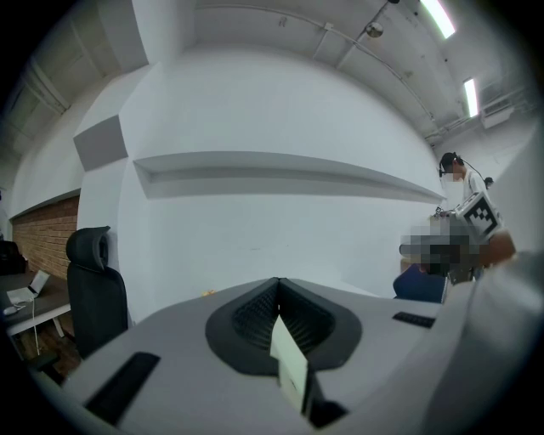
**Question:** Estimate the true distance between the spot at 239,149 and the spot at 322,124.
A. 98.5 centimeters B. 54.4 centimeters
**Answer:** B

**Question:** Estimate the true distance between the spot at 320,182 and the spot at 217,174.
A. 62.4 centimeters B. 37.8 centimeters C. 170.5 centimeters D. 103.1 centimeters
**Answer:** A

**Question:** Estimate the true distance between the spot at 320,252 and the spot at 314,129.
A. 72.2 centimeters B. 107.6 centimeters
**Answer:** A

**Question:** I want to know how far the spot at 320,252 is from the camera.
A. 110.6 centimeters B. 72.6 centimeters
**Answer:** B

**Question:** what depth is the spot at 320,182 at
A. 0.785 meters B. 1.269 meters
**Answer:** A

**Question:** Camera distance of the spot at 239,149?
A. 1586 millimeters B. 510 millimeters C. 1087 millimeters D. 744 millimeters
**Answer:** B

